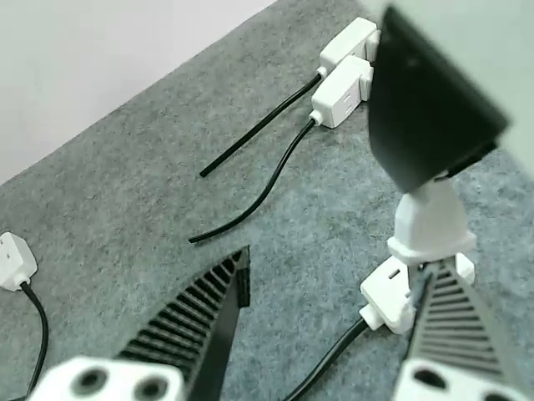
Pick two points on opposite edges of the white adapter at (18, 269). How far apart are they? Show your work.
Real size ≈ 4.5 cm
Edges: (18, 236), (18, 289)
Apparent size = 289 - 236 = 53 px
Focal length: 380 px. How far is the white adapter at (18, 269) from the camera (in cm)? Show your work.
Depth = focal length × real size / apparent size = 380 × 4.5 / 53 = 32.3 cm
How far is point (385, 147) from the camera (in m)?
0.076
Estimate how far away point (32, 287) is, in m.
0.304
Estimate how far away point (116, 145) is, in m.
0.379
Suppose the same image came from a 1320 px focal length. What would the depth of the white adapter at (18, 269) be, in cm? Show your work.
Depth = focal length × real size / apparent size = 1320 × 4.5 / 53 = 112.1 cm
